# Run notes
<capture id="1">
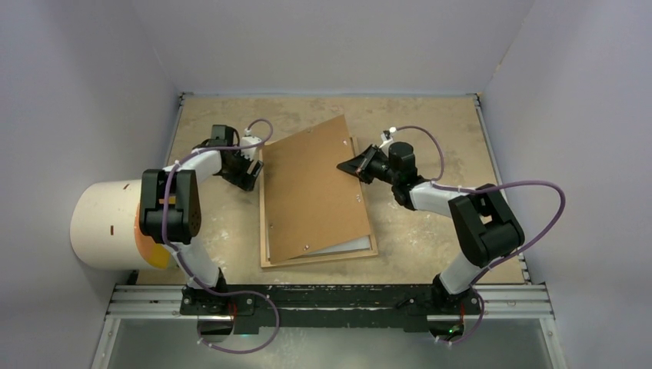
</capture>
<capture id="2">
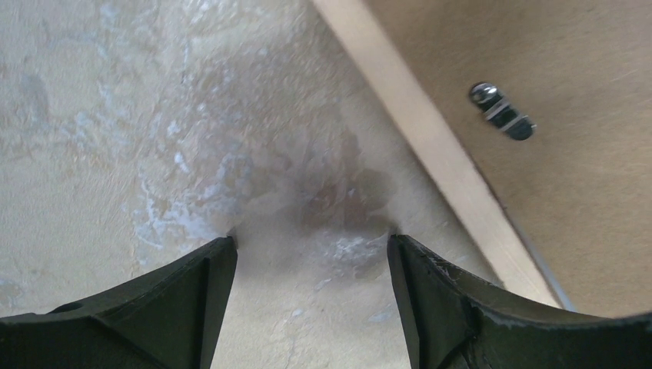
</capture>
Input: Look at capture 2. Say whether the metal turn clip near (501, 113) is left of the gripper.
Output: Nope.
